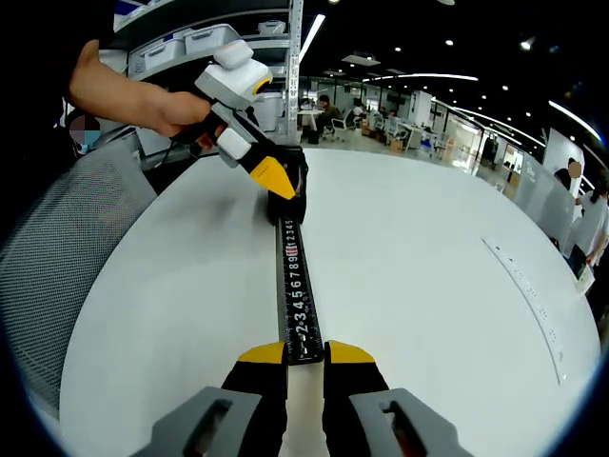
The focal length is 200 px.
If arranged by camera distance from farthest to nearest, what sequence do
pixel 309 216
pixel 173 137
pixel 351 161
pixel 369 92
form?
pixel 369 92 > pixel 351 161 > pixel 309 216 > pixel 173 137

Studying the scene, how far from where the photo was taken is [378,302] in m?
0.162

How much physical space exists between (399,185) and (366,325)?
32.5 cm

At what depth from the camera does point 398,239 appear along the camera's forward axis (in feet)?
0.755

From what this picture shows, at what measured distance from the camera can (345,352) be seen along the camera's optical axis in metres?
0.090

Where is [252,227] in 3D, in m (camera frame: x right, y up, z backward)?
(-0.066, 0.019, -0.239)

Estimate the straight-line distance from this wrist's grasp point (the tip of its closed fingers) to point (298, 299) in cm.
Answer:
2.9

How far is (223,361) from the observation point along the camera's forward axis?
0.380 feet

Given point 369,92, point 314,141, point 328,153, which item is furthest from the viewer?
point 369,92

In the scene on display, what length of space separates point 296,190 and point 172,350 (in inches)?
7.85

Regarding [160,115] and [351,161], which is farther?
[351,161]

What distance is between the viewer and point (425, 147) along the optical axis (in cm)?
384.5

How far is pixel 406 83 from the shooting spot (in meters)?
3.929

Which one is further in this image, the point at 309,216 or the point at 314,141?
the point at 314,141

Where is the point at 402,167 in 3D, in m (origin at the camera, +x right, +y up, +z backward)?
(0.265, 0.211, -0.485)

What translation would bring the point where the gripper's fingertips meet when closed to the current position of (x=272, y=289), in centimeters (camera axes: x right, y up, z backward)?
(-3.4, 2.1, -4.3)

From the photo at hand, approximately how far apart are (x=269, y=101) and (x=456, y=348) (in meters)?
1.243

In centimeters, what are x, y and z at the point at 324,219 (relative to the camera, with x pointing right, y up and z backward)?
(2.2, 3.0, -25.6)

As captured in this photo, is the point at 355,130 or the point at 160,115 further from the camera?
the point at 355,130

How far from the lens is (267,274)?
0.597ft

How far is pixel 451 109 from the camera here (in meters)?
3.696

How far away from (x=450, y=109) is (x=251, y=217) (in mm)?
6669

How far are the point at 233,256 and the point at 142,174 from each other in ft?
1.010

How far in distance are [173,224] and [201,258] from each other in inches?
3.99

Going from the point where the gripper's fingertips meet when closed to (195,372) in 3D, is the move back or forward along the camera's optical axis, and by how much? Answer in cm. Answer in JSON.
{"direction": "back", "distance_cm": 2.1}

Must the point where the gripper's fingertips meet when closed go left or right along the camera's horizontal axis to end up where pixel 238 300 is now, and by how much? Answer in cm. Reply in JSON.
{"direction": "left", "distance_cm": 6.2}

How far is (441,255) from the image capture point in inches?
8.26
